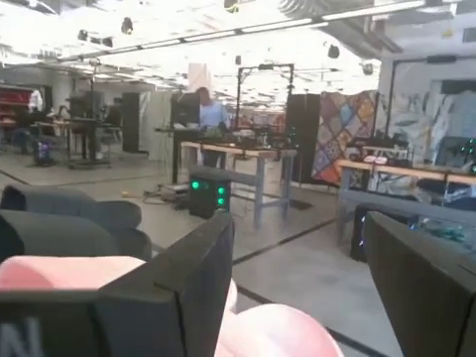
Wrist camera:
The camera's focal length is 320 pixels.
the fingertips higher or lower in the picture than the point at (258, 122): lower
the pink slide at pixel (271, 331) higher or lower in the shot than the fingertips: lower
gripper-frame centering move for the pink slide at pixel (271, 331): left: 0.2 in and down: 3.7 in
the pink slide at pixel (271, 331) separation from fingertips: 4.1 in
